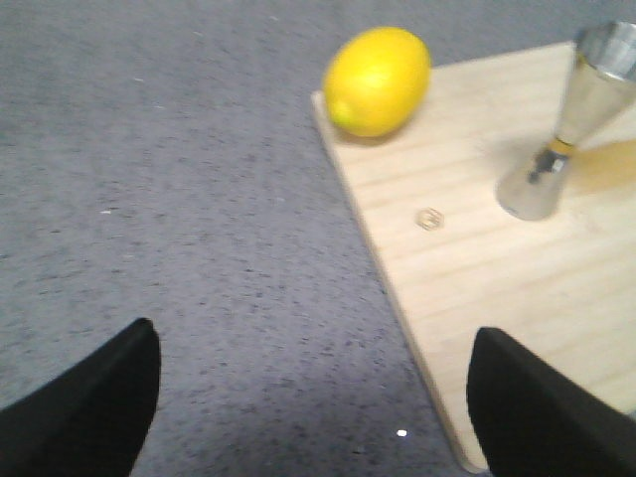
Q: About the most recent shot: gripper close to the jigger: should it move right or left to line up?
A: right
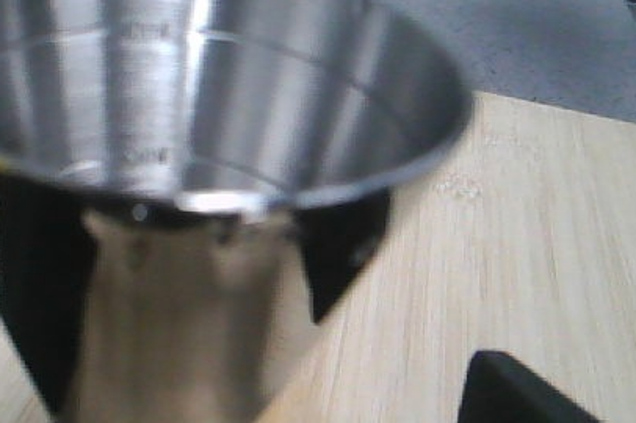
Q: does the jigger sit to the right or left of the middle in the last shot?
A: left
